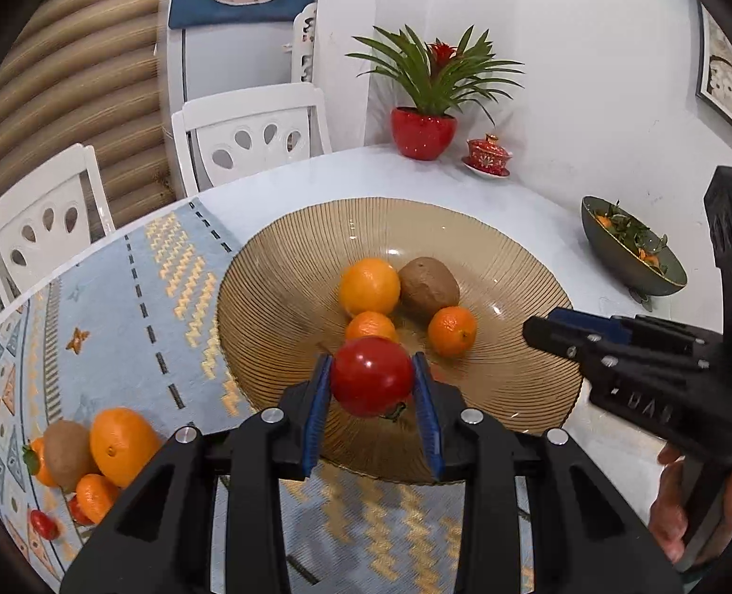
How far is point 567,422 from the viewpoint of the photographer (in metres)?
0.19

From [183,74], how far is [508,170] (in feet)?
3.46

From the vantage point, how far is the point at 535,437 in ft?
0.22

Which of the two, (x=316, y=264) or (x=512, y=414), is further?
(x=316, y=264)

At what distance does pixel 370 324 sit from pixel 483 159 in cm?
52.7

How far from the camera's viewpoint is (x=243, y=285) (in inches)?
7.90

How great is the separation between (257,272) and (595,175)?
0.68 meters

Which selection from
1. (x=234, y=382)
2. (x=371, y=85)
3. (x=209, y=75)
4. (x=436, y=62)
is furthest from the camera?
(x=209, y=75)

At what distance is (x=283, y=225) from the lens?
0.809 feet

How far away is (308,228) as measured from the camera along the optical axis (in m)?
0.27

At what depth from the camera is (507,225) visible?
44.3 centimetres

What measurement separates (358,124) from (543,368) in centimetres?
68.9

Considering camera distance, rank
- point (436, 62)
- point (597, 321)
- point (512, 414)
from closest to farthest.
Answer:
point (597, 321) → point (512, 414) → point (436, 62)

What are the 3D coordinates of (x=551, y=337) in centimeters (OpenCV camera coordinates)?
(9.7, 2.1, 12.9)

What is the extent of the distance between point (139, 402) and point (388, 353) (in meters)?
0.22

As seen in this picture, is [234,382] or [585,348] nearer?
[585,348]

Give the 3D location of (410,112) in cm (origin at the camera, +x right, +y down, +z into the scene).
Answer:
(9.9, -41.5, 55.6)

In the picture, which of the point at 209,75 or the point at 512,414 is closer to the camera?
the point at 512,414

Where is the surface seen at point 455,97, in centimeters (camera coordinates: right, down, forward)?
(19.8, -44.4, 51.5)

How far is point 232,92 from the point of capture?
1.465 ft

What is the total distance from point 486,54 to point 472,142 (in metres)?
0.24

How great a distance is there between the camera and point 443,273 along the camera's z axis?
25.1 cm

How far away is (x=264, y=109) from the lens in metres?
0.51
